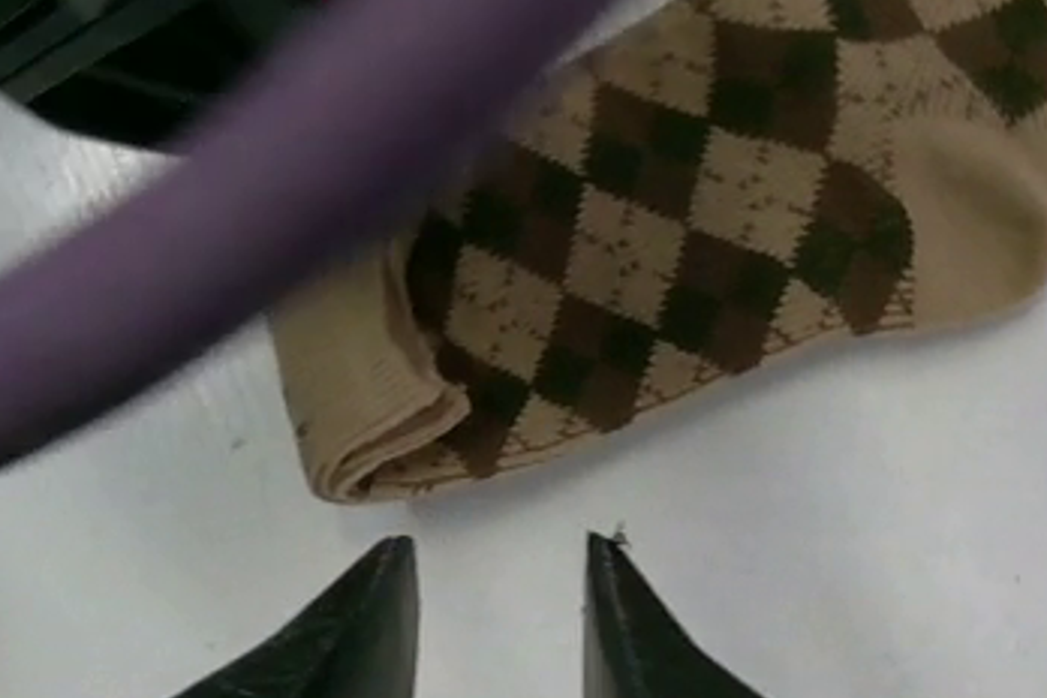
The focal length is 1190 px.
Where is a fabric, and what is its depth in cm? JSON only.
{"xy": [825, 151], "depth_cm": 25.1}
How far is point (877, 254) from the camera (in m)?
0.250
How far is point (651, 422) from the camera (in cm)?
25.9
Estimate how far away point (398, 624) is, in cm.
12.7
